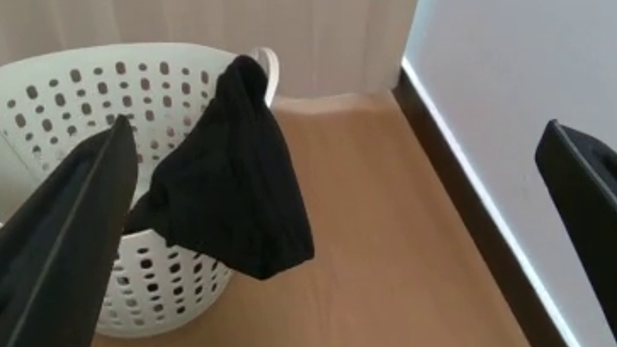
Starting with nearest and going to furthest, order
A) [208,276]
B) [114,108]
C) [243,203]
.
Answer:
1. [243,203]
2. [208,276]
3. [114,108]

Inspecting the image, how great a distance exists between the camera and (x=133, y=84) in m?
0.899

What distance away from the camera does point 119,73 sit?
88.2cm

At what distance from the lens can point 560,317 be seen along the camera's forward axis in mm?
830

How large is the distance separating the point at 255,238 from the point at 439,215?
538mm

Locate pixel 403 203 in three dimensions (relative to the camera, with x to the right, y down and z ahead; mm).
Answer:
(189, 59, 1099)

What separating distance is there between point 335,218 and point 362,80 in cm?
35.5

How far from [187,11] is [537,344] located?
2.682 feet

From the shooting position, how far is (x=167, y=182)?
62.9 centimetres

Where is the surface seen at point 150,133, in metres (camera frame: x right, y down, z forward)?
(-0.276, -0.070, 0.971)

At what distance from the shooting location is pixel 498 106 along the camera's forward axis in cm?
92.1

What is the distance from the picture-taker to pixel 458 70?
40.60 inches

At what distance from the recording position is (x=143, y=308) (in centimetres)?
76.3

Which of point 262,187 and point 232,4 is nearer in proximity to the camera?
point 262,187

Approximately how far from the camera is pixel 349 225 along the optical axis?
41.39 inches

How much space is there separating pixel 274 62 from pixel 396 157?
21.68 inches

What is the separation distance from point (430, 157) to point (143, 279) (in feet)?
2.268

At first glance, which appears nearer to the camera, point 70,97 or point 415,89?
point 70,97

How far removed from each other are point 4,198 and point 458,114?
781mm

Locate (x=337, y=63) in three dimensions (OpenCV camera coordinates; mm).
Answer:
(64, -235, 1193)

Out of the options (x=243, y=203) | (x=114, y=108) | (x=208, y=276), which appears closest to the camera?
(x=243, y=203)

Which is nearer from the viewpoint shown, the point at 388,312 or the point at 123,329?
the point at 123,329

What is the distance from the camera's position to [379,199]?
3.618 feet
